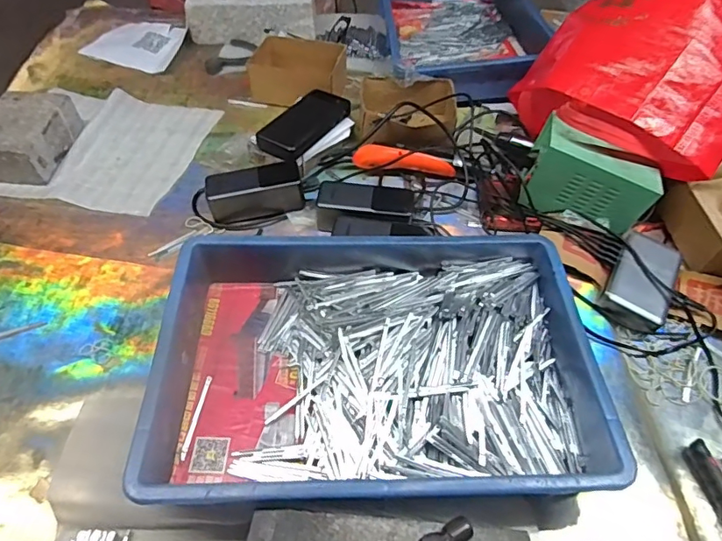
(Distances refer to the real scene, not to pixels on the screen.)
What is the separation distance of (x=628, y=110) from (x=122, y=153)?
0.73 m

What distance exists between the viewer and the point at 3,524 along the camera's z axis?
45.4cm

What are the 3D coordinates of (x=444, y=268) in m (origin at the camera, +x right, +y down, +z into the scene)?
(0.103, -0.003, 0.616)

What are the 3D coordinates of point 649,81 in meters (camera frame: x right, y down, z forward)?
(0.368, -0.240, 0.640)

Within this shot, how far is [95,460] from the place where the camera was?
18.98 inches

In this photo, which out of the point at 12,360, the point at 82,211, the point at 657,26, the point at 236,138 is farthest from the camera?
the point at 236,138

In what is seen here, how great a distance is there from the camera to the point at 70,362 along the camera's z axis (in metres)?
0.56

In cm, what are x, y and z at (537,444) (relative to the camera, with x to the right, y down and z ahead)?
(17.5, 17.3, 49.9)

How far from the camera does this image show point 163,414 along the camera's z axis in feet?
1.58

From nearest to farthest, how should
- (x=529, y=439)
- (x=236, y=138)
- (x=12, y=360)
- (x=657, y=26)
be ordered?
(x=529, y=439) → (x=12, y=360) → (x=657, y=26) → (x=236, y=138)

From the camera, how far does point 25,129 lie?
2.347 feet

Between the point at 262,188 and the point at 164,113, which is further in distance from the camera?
the point at 164,113

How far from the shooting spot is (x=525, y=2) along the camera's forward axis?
0.98 meters

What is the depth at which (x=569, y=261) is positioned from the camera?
2.147ft

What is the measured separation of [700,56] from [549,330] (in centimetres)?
39.7

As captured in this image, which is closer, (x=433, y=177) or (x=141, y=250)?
(x=141, y=250)

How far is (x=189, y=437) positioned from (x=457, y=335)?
0.978ft

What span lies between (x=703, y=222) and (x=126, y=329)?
2.414 ft

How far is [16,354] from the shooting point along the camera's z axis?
0.56 meters

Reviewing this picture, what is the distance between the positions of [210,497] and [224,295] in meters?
0.26

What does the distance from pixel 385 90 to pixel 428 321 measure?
0.45 meters

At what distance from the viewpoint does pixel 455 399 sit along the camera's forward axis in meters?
0.50

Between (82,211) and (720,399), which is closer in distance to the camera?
(720,399)
